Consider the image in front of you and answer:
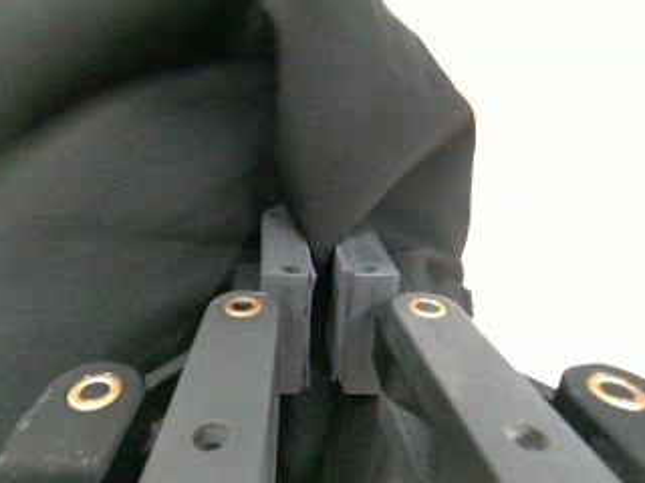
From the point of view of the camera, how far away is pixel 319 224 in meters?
0.100

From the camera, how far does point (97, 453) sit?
0.046 metres

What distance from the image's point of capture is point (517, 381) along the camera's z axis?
0.061m

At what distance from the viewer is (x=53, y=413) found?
0.164ft
